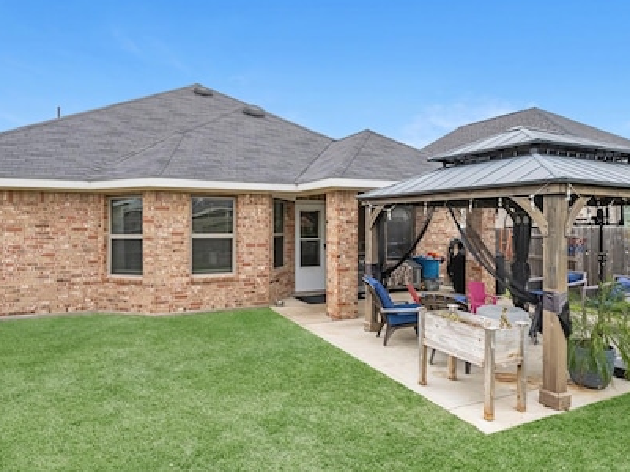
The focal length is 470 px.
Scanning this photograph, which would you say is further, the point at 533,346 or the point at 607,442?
the point at 533,346

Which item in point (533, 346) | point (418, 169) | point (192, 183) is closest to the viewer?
point (533, 346)

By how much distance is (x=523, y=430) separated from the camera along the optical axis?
4.67 m

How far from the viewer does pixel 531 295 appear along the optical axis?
6.18m

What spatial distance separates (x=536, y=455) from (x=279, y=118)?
11890mm

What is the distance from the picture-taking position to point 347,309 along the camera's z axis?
951cm

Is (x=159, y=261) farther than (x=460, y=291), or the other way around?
(x=460, y=291)

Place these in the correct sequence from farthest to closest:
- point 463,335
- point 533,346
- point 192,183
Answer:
point 192,183
point 533,346
point 463,335

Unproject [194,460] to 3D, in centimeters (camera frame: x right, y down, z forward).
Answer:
(-102, 188, 394)

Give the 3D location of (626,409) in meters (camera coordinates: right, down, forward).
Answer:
(3.30, 1.84, 5.17)

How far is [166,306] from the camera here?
972 cm

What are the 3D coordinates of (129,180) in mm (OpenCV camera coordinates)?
(-3726, -1132, 9184)

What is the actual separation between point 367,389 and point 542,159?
3719mm

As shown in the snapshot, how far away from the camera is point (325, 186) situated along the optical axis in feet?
30.9

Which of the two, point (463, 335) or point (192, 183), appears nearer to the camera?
point (463, 335)

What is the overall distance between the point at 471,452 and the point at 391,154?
8102 mm

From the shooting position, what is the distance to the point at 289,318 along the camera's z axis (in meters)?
9.51

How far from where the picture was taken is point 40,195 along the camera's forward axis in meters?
9.34

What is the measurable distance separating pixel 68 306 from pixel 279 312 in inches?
176

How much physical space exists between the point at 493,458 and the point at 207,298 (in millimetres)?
7216

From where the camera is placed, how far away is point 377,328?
339 inches

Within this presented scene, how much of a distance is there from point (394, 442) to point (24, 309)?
839 cm

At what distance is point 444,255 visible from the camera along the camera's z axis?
40.4ft
